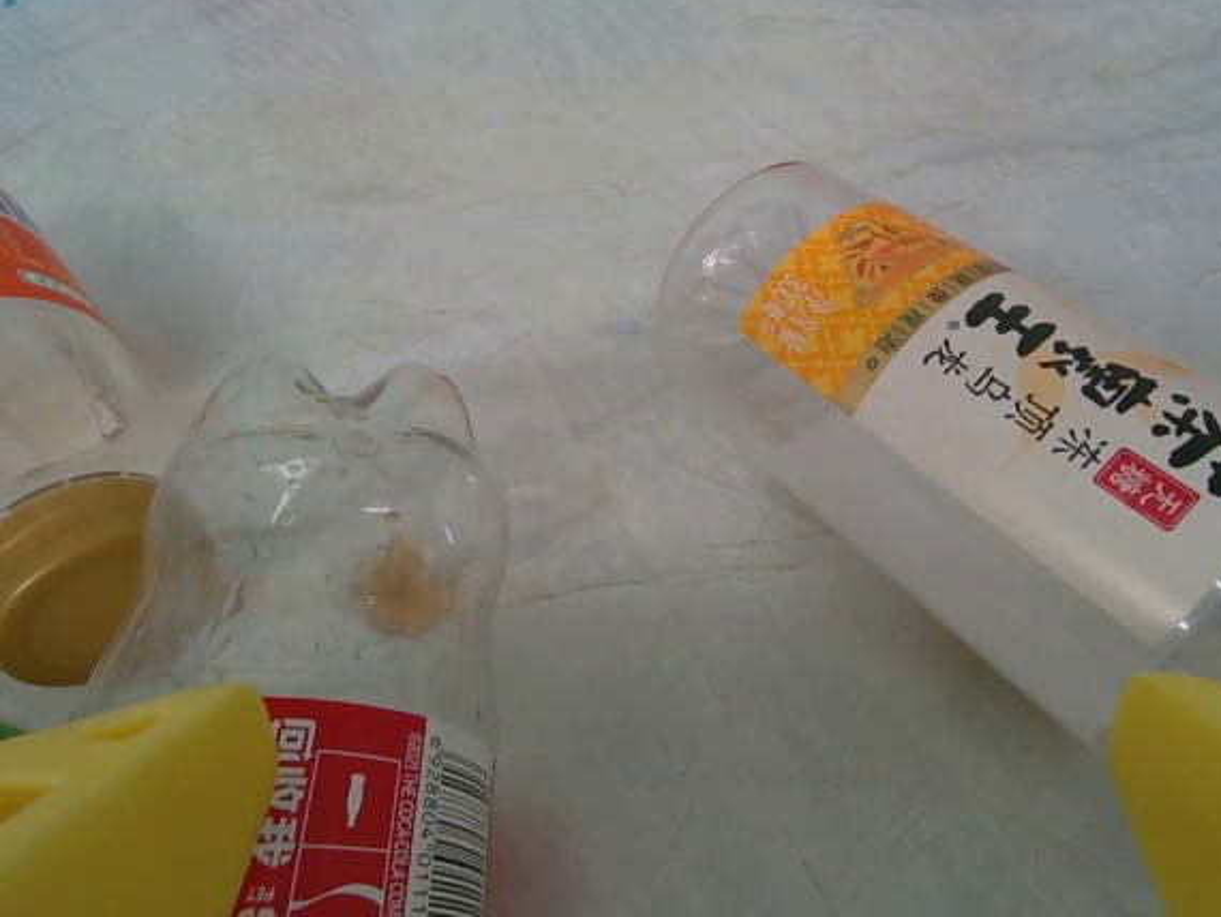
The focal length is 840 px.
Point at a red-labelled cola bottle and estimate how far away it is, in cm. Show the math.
Position in the image: (322, 553)
Edges: (123, 629), (491, 649)
Span in pixels = √((491 − 123)² + (649 − 629)²) = 369 px
Real span ≈ 5.6 cm
Depth = focal length × real span ÷ span in pixels = 840 × 5.6 ÷ 369 = 12.7 cm
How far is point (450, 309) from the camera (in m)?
0.24
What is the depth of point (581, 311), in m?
0.23
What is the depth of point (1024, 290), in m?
0.14
